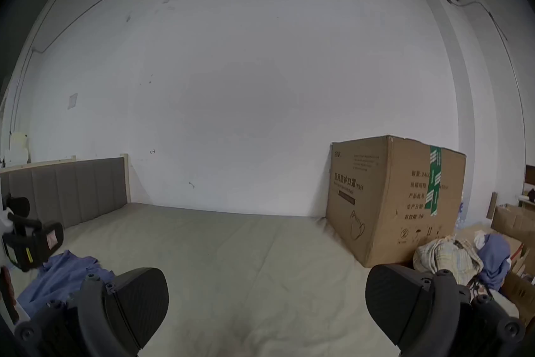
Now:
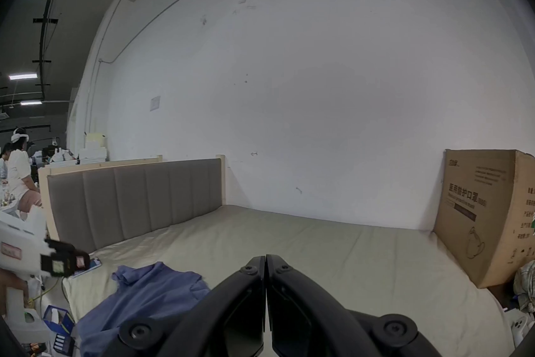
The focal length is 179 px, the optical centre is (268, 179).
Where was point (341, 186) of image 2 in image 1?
[229, 179]
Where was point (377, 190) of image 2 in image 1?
[263, 181]
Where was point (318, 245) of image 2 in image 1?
[201, 233]
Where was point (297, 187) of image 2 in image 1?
[190, 182]
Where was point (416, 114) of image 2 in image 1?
[302, 112]
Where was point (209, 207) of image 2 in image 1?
[114, 205]
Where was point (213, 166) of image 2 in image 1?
[116, 165]
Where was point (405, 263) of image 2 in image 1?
[281, 246]
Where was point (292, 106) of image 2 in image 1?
[187, 107]
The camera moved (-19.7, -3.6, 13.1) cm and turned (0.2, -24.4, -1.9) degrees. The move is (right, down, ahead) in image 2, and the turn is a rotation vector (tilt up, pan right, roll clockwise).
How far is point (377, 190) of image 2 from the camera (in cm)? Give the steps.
Match in image 1: (263, 181)
Lens distortion: too large to triangulate
Depth by eye: about 93.6 cm
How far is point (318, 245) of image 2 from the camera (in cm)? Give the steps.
Match in image 1: (201, 233)
Lens distortion: too large to triangulate
Depth by eye: about 75.4 cm
